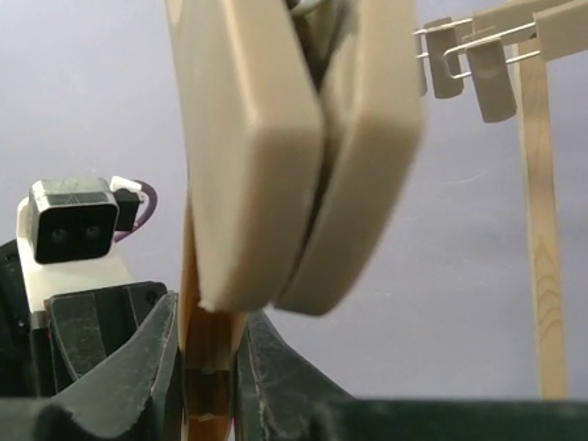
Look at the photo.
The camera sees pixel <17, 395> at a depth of 35.4 cm.
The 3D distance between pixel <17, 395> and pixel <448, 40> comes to 41.5 cm.
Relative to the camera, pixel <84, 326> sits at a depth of 26.1 cm.
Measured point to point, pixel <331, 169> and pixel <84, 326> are 23.1 cm apart.
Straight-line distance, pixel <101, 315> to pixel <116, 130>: 45.8 cm.
